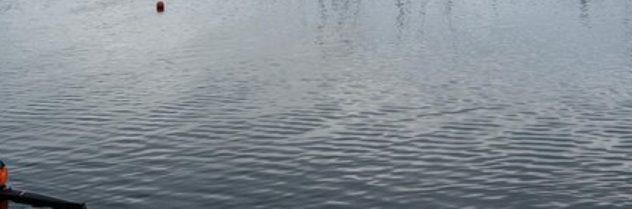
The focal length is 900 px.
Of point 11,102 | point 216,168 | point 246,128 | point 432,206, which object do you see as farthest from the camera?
point 11,102

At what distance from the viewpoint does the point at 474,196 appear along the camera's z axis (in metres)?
44.9

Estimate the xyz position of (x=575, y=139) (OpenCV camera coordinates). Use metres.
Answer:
(16.27, 2.17, 56.24)

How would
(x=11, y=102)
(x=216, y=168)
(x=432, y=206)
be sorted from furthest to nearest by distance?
1. (x=11, y=102)
2. (x=216, y=168)
3. (x=432, y=206)

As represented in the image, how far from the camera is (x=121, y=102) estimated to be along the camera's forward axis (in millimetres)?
73524

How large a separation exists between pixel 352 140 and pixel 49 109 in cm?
2755

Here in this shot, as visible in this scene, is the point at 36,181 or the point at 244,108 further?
the point at 244,108

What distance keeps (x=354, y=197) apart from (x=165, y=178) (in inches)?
444

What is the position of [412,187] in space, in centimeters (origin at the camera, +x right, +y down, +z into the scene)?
(501, 432, 4661)

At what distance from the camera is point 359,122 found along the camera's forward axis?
6256cm

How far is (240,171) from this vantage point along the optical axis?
5068 cm

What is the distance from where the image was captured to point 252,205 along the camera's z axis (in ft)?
145

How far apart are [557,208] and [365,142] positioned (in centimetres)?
1664

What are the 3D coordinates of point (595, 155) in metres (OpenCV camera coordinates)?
(16.23, 2.94, 51.98)

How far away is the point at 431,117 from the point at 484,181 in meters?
17.3

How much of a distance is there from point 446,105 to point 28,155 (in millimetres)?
30814

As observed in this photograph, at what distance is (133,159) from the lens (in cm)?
5395

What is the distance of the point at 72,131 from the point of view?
2461 inches

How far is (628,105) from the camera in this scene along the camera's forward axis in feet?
217

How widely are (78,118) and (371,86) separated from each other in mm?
25006

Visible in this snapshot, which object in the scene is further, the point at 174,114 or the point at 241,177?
the point at 174,114

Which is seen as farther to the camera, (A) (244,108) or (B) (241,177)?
(A) (244,108)

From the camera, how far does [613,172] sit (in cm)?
4815
